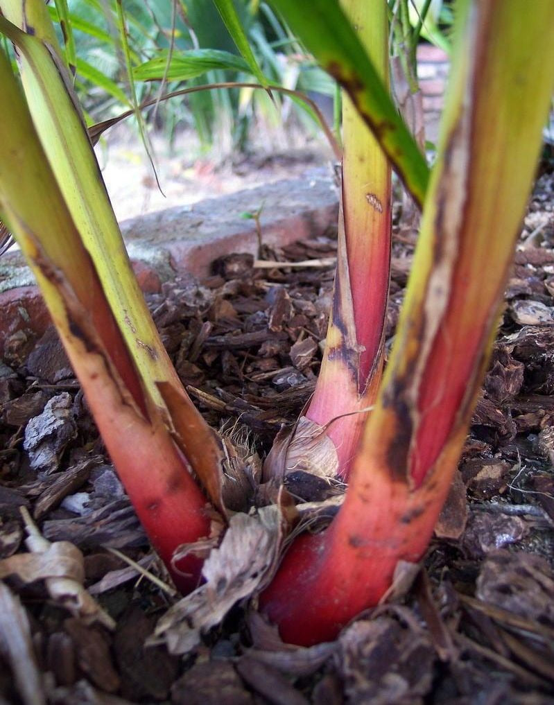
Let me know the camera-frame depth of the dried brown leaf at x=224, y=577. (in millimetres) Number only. 385
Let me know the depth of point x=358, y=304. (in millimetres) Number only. 440
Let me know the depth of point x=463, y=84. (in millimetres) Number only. 297
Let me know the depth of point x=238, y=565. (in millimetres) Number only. 388
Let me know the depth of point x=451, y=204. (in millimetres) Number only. 308
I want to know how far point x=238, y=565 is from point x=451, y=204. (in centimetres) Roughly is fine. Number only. 19
